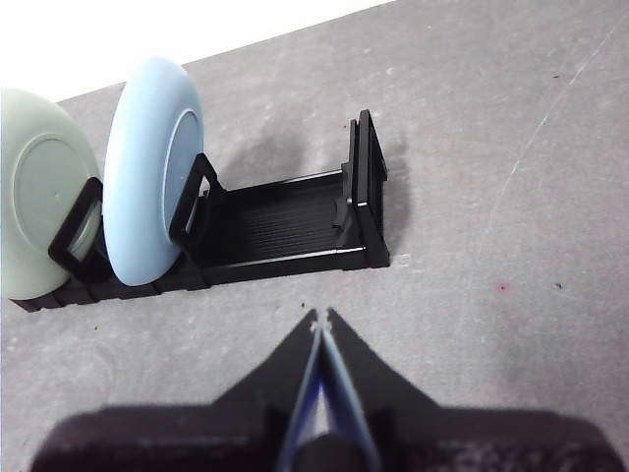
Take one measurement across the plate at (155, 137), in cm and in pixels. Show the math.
True size ≈ 18.3 cm
Opposite edges: (125, 284), (173, 63)
Apparent size = √((173 - 125)² + (284 - 63)²) = 226 px
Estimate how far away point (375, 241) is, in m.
0.357
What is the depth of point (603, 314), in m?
0.296
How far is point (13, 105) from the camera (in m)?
0.386
